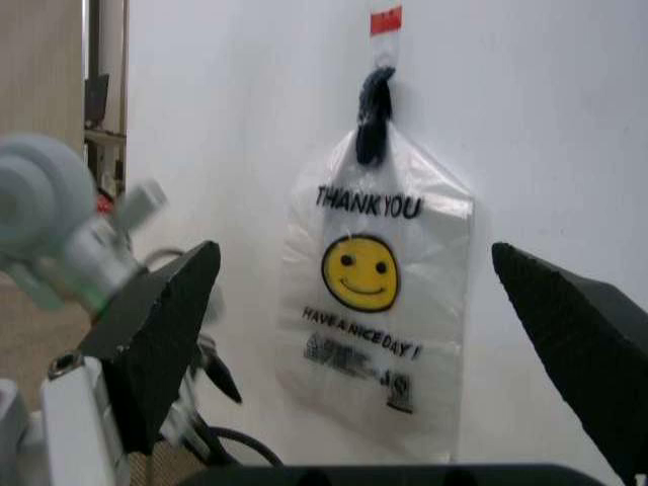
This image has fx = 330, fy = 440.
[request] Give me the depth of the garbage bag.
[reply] 18.9 in
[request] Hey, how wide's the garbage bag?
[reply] 11.6 in
